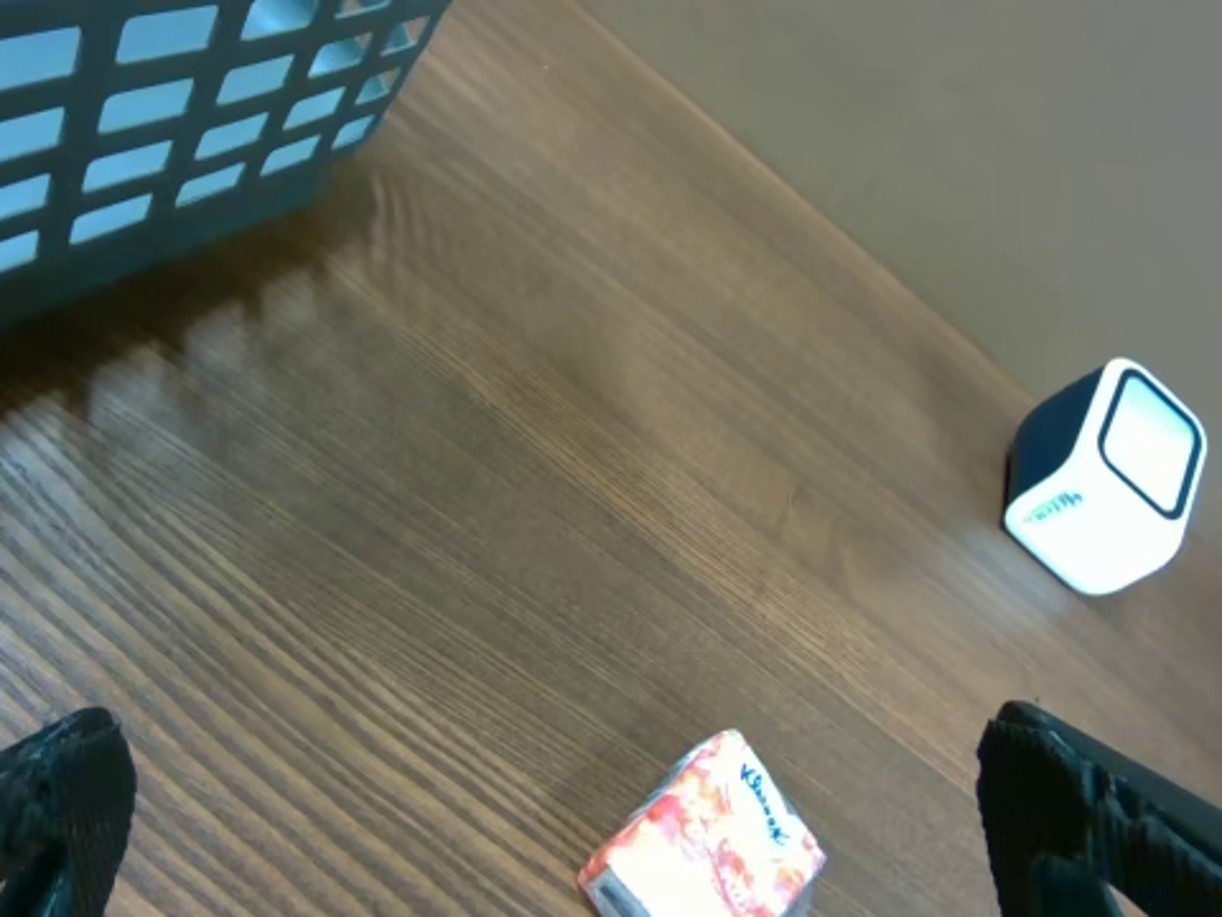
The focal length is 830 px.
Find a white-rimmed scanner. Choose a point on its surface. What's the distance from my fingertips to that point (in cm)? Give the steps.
Where the fingertips would meet: at (552, 753), depth ≈ 9.5 cm
White-rimmed scanner: at (1108, 449), depth ≈ 48.6 cm
Forward = object depth - fingertip depth = 48.6 - 9.5 = 39.1 cm
Right of the fingertips ≈ 32.6 cm
Down from the fingertips ≈ -4.0 cm
Distance = √(forward² + right² + down²) = √(39.1² + 32.6² + (-4.0)²) = 51.1 cm
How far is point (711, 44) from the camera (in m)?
0.582
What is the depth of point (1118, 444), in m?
0.490
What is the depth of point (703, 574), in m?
0.361
